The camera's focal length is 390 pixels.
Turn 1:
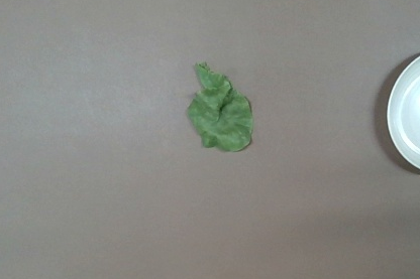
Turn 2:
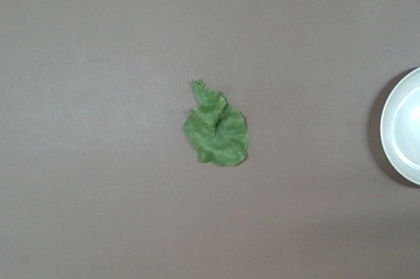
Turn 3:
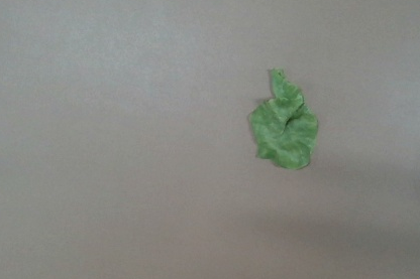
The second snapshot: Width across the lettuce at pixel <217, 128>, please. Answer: 9.9 cm
